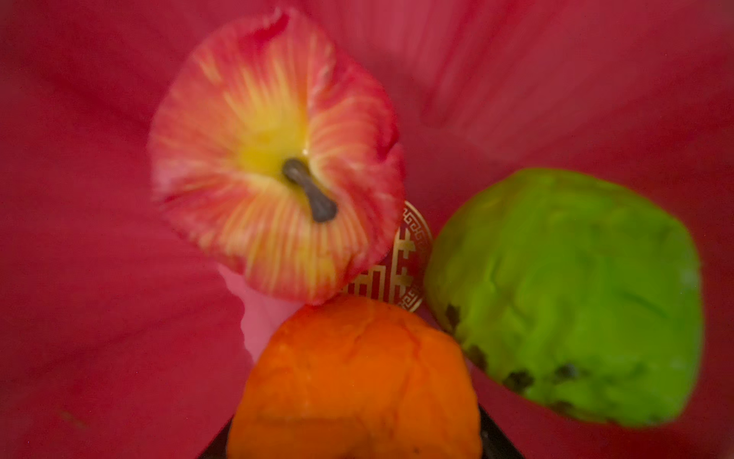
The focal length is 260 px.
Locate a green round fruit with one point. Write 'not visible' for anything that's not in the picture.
(564, 293)

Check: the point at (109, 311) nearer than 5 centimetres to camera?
No

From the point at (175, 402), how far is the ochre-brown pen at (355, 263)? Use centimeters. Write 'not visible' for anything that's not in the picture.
not visible

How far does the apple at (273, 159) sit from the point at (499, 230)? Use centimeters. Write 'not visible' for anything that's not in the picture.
About 6.0 centimetres

